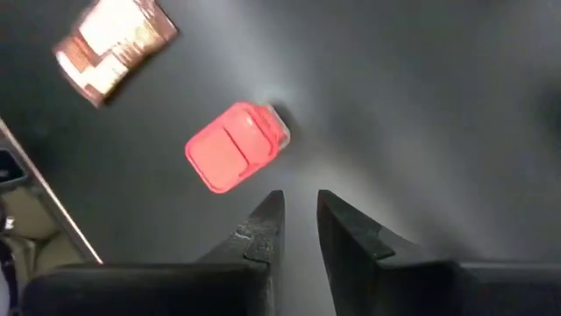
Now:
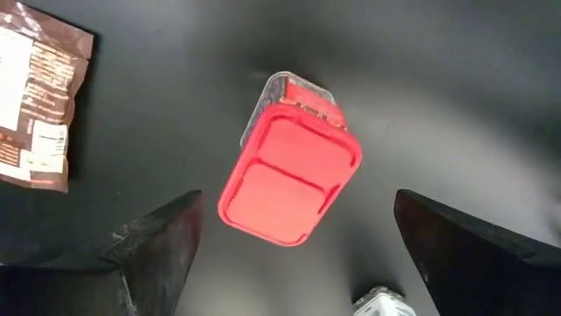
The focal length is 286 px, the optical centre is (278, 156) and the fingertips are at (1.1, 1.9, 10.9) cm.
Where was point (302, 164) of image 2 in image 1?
[244, 140]
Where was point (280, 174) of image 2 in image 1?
[230, 140]
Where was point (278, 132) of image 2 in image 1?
[241, 117]
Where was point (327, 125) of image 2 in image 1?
[267, 128]
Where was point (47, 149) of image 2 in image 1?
[108, 76]
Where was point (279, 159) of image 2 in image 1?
[234, 131]
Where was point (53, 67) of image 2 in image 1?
[145, 34]
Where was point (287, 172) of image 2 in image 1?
[234, 141]
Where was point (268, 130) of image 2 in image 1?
[237, 114]
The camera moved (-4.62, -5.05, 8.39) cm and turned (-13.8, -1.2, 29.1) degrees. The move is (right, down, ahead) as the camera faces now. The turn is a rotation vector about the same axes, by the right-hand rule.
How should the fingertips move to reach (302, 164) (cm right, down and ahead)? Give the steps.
Same point in image 1: (244, 140)
Lens distortion: small
With the camera's turn undone = (244, 140) rotated by (13.8, 1.2, -29.1) degrees = (228, 90)
Disparity in x = 228 − 302 = -74 px
Pixels from centre = 228 − 278 = -50 px
Depth = (focal length × move right − pixels from centre × move ahead) ÷ disparity = (286 × (-4.62) − (-50) × 8.39) ÷ (-74) = (-1321.32 − (-419.5)) ÷ (-74) = -901.82 ÷ (-74) = 12.2 cm
Right of the camera = (x − centre x) × depth ÷ focal length = (302 − 278) × 12.2 ÷ 286 = 1.0 cm
Down from the camera = (y − centre y) × depth ÷ focal length = (164 − 156) × 12.2 ÷ 286 = 0.3 cm
From the fingertips = (right, down, depth) − fingertips = (1.0, 0.3, 12.2) − (1.1, 1.9, 10.9) = (-0.1, -1.6, 1.3) cm
Between the fingers? no
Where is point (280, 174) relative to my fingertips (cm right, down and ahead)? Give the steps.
Same point in image 1: (230, 140)
Lens distortion: small
With the camera's turn undone = (230, 140) rotated by (13.8, 1.2, -29.1) degrees = (215, 97)
Disparity in y = 97 − 174 = -77 px
Pixels from centre = 97 − 156 = -59 px
Depth = (focal length × move down − pixels from centre × move ahead) ÷ disparity = (286 × (-5.05) − (-59) × 8.39) ÷ (-77) = (-1444.3 − (-495.01)) ÷ (-77) = -949.29 ÷ (-77) = 12.3 cm
Right of the camera = (x − centre x) × depth ÷ focal length = (280 − 278) × 12.3 ÷ 286 = 0.1 cm
Down from the camera = (y − centre y) × depth ÷ focal length = (174 − 156) × 12.3 ÷ 286 = 0.8 cm
From the fingertips = (right, down, depth) − fingertips = (0.1, 0.8, 12.3) − (1.1, 1.9, 10.9) = (-1.0, -1.1, 1.4) cm
Between the fingers? no
